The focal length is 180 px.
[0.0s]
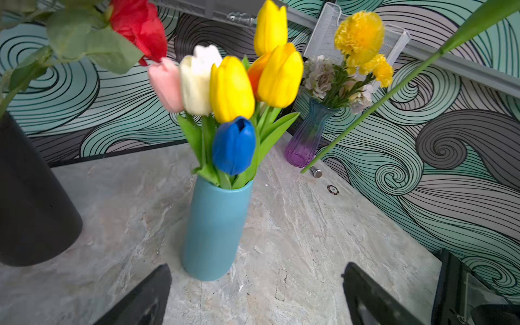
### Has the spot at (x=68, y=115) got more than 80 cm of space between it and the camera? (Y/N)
N

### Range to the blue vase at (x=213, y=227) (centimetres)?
approximately 24.9 cm

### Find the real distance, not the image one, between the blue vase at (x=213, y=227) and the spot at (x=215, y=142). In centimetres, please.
approximately 15.0 cm

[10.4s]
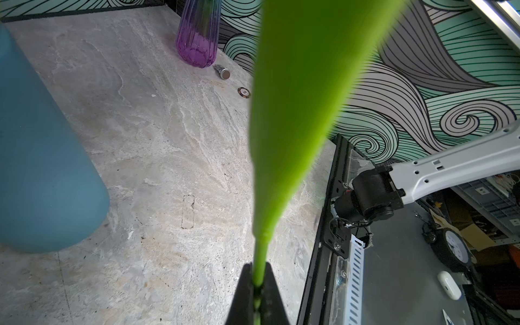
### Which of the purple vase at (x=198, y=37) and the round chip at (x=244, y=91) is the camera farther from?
the round chip

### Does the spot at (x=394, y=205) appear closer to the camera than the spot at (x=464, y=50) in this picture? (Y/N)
Y

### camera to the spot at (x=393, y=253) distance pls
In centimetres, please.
approximately 48.6 cm

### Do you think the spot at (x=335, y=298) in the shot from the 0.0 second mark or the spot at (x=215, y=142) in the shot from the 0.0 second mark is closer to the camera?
the spot at (x=215, y=142) in the shot from the 0.0 second mark

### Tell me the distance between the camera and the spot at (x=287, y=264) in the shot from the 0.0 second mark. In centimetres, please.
approximately 40.5 cm

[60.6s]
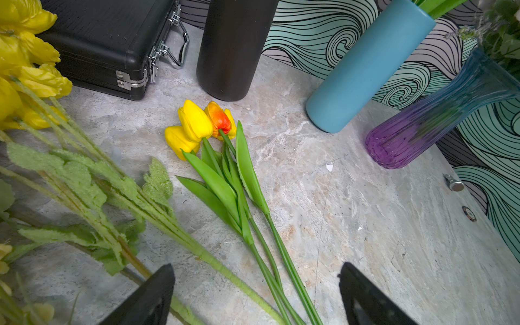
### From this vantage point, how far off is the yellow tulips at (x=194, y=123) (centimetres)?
approximately 21.1 cm

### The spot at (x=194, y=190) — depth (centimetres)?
approximately 22.9 cm

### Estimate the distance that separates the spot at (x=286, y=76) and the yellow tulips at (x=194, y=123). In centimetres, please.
approximately 35.2 cm

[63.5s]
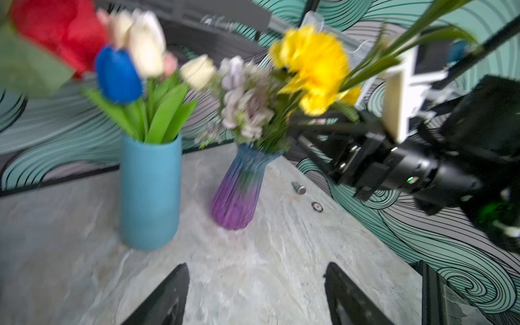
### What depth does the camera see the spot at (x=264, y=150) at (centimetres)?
approximately 29.6 cm

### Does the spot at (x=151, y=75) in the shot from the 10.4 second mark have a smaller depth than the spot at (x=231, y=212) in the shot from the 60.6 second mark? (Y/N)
N

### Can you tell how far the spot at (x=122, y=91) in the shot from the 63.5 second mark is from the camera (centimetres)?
approximately 15.6 cm

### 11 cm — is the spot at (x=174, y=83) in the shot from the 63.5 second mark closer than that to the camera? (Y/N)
N

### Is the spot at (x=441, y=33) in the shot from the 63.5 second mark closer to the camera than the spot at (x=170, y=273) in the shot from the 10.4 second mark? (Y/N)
Y

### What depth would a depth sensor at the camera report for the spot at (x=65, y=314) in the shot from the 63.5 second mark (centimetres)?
approximately 25.3 cm

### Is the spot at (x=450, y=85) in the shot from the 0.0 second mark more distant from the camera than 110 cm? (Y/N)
N

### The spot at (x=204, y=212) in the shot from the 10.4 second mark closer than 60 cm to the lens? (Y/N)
Y

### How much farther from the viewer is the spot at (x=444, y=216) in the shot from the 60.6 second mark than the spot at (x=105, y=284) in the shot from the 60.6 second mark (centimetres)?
approximately 27.4 cm

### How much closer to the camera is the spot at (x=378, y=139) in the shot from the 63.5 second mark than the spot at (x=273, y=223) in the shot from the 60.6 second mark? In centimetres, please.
8.9 cm

